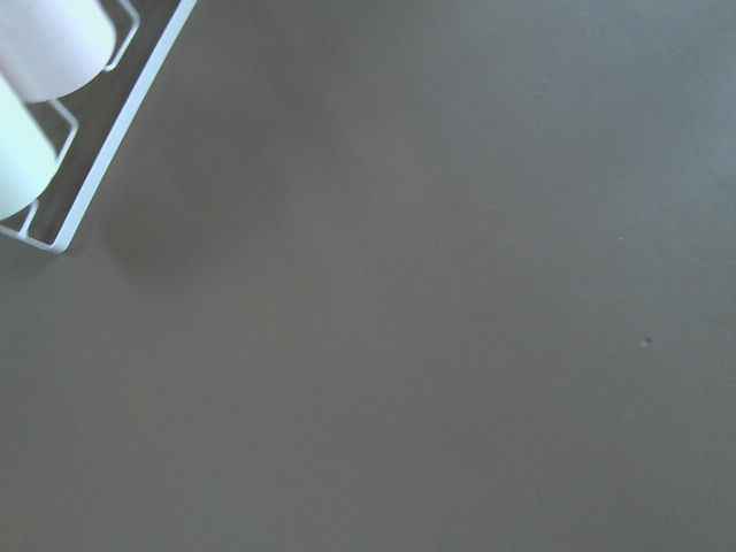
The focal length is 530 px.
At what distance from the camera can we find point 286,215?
337 mm

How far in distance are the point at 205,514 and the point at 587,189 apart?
0.989 ft

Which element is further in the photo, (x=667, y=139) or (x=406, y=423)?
(x=667, y=139)

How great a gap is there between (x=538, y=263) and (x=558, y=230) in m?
0.025

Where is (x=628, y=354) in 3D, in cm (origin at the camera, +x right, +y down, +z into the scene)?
(15.4, 4.5, 31.8)

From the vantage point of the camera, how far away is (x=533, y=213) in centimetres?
33.2

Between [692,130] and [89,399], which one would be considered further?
[692,130]

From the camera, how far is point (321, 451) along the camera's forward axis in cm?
31.4

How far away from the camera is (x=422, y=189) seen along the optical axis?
0.336 m

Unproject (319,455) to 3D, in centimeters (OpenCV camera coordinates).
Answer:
(-2.9, 10.4, 31.4)

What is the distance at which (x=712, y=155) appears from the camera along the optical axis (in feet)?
1.109

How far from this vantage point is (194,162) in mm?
347

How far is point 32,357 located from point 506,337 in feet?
0.929

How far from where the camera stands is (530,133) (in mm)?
341

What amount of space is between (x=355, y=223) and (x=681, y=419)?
0.738 feet

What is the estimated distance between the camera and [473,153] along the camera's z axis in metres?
0.339

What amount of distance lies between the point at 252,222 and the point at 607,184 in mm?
224

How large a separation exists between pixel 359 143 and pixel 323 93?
42 mm

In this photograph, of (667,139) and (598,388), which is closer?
(598,388)

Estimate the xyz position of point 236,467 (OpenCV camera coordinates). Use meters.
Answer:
(-0.077, 0.110, 0.313)

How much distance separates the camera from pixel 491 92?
13.61 inches
